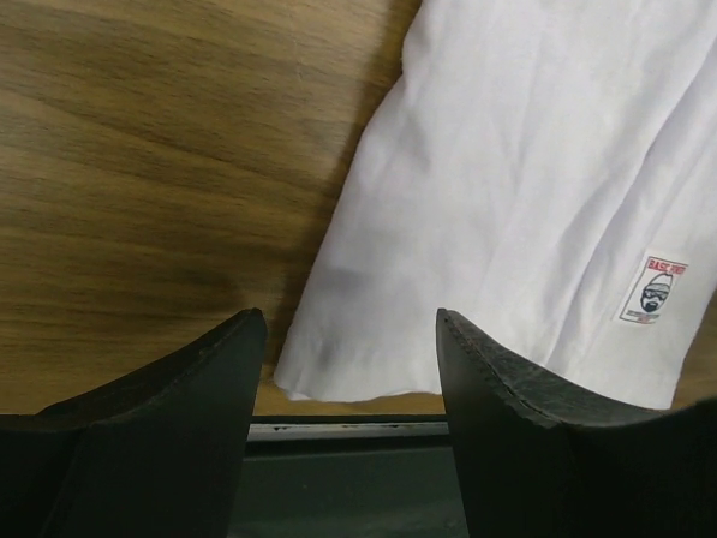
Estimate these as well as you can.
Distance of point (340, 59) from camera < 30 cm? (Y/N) Y
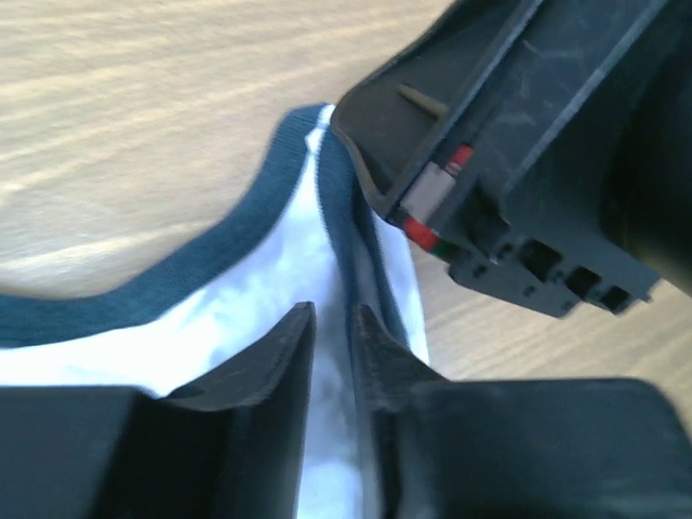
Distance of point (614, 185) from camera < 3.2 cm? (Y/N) N
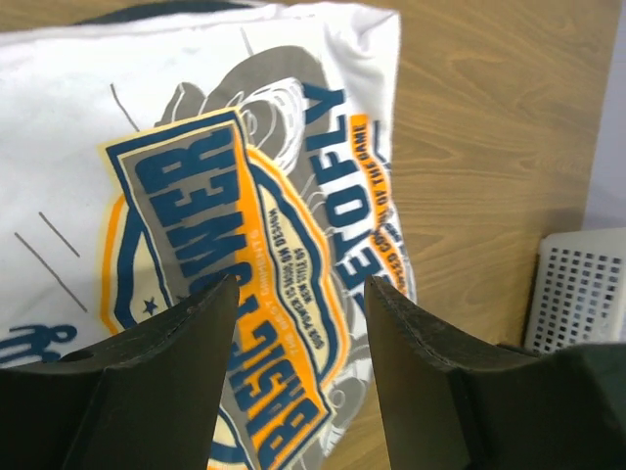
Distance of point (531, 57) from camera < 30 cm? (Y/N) N
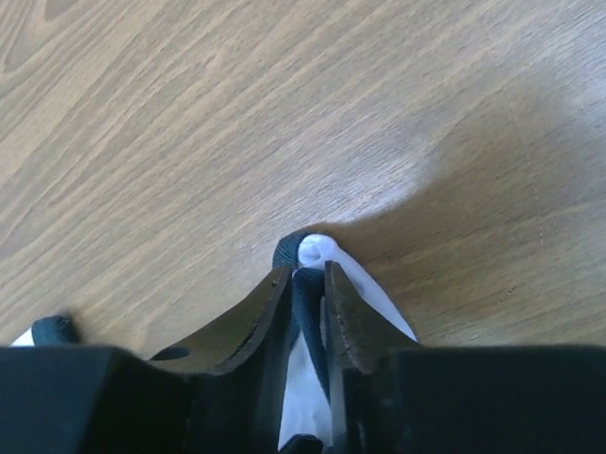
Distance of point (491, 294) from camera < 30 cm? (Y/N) Y
